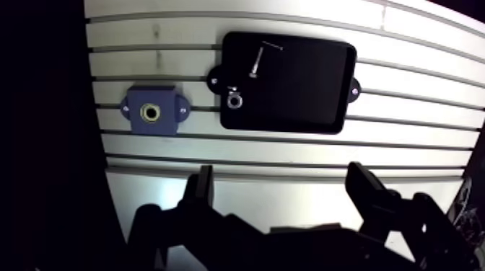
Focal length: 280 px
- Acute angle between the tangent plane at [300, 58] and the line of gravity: 89 deg
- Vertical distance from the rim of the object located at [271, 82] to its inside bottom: 1 centimetre
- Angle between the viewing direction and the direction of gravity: 28 deg
